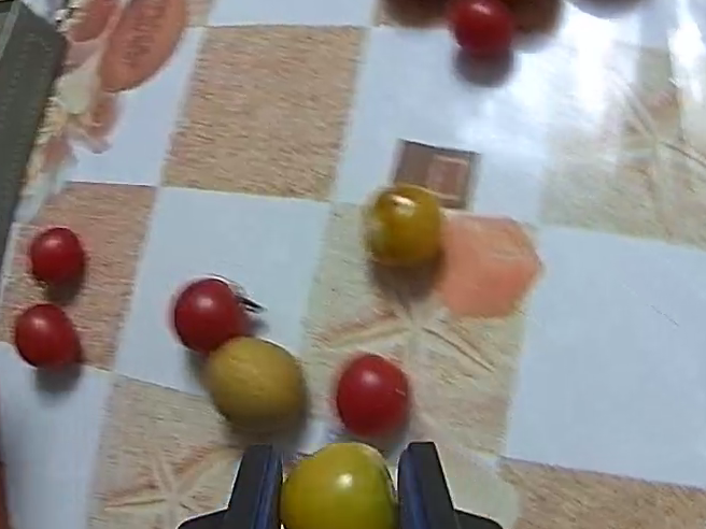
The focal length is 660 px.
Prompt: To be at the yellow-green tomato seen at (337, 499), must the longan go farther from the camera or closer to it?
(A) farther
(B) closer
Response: (B) closer

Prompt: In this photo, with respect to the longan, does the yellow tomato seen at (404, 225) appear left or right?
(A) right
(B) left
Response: (A) right

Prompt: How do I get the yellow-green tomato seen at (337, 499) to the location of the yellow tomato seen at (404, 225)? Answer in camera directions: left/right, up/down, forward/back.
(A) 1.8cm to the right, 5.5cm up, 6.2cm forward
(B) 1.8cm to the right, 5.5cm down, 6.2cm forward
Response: (A) 1.8cm to the right, 5.5cm up, 6.2cm forward

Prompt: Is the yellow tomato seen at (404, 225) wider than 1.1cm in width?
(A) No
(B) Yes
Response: (B) Yes

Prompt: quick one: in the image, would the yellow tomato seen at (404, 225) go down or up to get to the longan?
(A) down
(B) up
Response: (A) down

